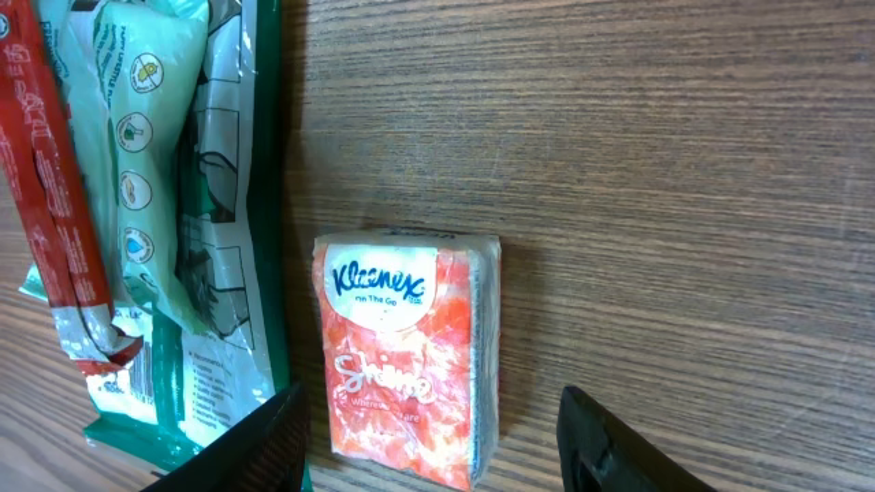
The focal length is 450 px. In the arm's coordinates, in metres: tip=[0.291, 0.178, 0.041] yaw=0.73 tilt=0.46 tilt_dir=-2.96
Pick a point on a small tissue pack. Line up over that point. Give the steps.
Small tissue pack: at (406, 351)
Going straight down, the gripper lands at: (471, 357)
Gap right in the picture ≈ -0.019 m
Gap up in the picture ≈ -0.002 m
Picture right, in the arm's axes = (cos(yaw), sin(yaw)) = (cos(0.73), sin(0.73)) = (0.745, 0.667)
Picture up, in the arm's axes = (-sin(yaw), cos(yaw)) = (-0.667, 0.745)
Move = gap right × picture right + gap up × picture up = -0.019 × (0.745, 0.667) + (-0.002) × (-0.667, 0.745) = (-0.013, -0.014) m
New position = tip + move = (0.291, 0.178) + (-0.013, -0.014) = (0.278, 0.164) m
Length of the move = √((-0.013)² + (-0.014)²) = 0.019 m
Already lined up (within 0.02 m)? 0.019 < 0.02, so yes
